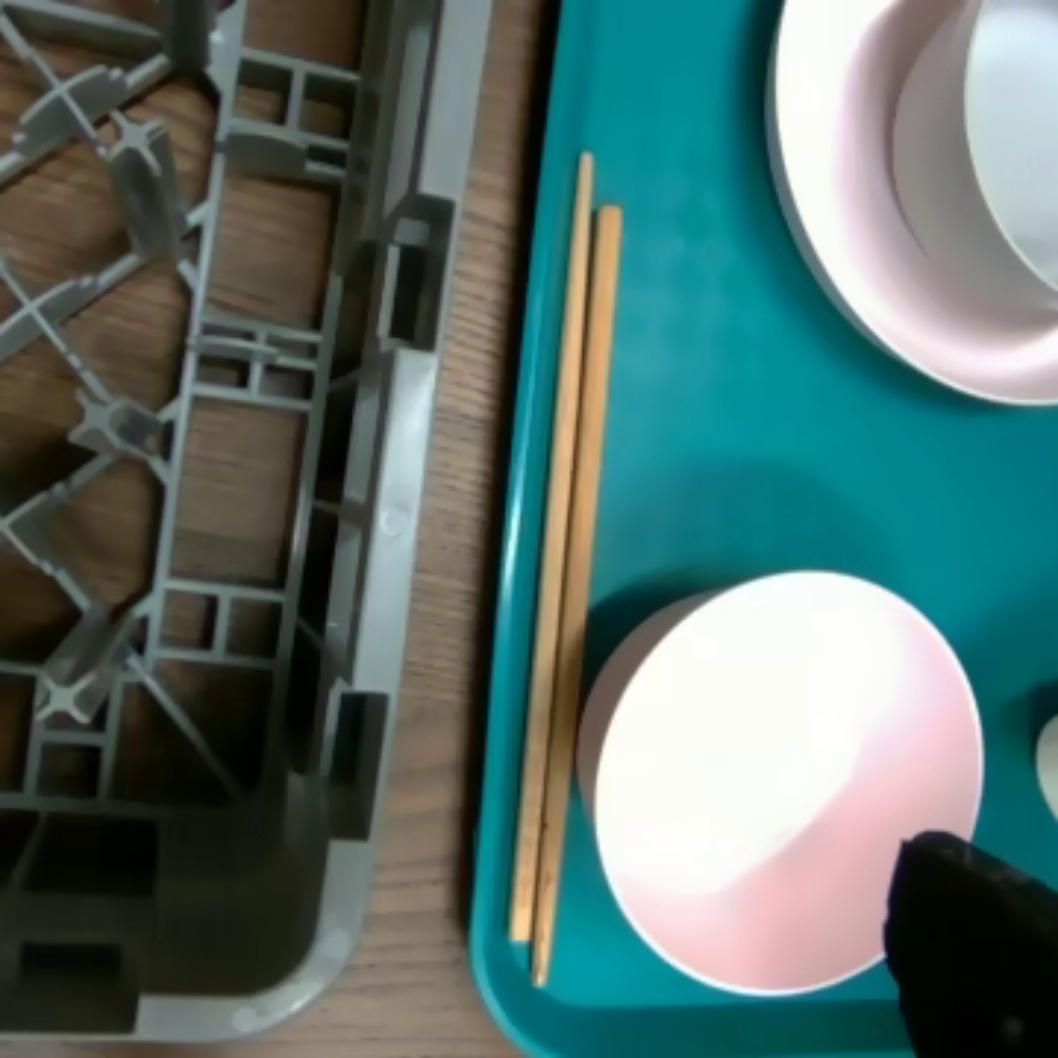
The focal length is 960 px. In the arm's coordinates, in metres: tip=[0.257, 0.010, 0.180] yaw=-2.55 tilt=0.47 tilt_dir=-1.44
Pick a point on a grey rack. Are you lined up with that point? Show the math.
Grey rack: pixel (392, 589)
Where the gripper would land: (315, 667)
Error right in the image ≈ 0.011 m
Error up in the image ≈ 0.019 m
Image right, in the arm's axes = (cos(yaw), sin(yaw)) = (cos(-2.55), sin(-2.55)) = (-0.830, -0.558)
Image up, in the arm's axes = (-sin(yaw), cos(yaw)) = (0.558, -0.830)
Move = error right × image right + error up × image up = 0.011 × (-0.830, -0.558) + 0.019 × (0.558, -0.830) = (0.001, -0.022) m
Target = tip + move = (0.257, 0.010) + (0.001, -0.022) = (0.258, -0.012) m
Length of the move = √(0.001² + (-0.022)²) = 0.022 m
Lined up (within 0.02 m)? 0.022 ≥ 0.02, so no
